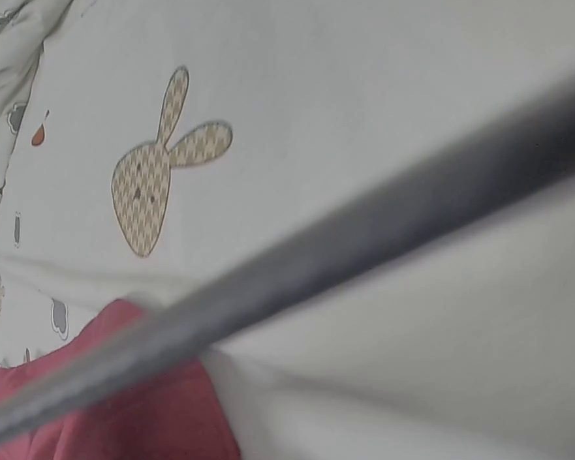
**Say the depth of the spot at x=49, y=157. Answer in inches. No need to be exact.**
9in

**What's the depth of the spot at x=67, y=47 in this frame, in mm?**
240mm

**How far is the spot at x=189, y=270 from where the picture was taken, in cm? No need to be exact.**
13cm

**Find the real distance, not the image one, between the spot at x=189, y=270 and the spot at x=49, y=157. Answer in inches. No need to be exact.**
8in

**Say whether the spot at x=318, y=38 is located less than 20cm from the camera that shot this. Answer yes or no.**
yes

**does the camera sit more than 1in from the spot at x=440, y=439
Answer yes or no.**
yes

